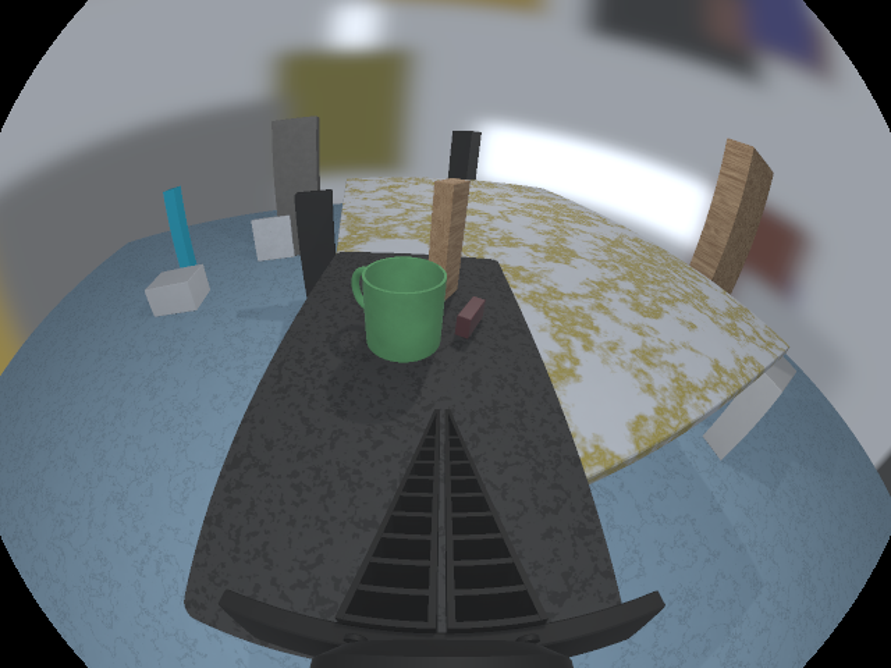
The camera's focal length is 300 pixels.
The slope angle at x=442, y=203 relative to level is 90 degrees.
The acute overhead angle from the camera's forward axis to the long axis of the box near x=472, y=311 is 21 degrees.
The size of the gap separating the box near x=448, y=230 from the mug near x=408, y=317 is 5.0 cm.
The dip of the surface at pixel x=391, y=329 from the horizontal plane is 90 degrees.
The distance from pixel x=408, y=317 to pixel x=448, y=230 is 14.1 cm.
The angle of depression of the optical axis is 37 degrees.
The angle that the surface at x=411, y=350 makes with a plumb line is 0 degrees.
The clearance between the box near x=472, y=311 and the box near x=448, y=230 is 4.4 cm.
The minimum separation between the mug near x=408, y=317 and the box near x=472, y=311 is 1.9 cm.
